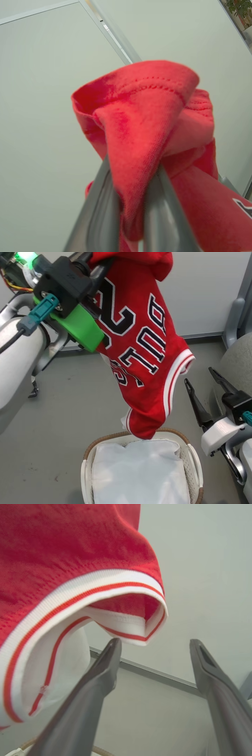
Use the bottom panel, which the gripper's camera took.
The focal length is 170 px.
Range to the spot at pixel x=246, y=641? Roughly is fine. About 57 centimetres from the camera.
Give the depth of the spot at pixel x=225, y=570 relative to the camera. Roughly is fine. Roughly 51 centimetres from the viewpoint.
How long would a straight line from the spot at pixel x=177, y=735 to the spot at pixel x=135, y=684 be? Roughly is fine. They're about 30 centimetres apart.
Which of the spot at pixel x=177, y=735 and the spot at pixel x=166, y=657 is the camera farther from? That's the spot at pixel x=166, y=657.
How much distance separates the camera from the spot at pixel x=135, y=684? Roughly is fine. That's 82 centimetres.
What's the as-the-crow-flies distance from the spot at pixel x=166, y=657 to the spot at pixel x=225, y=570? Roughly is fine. They're about 39 centimetres apart.
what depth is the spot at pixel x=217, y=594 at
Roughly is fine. 55 centimetres or so.
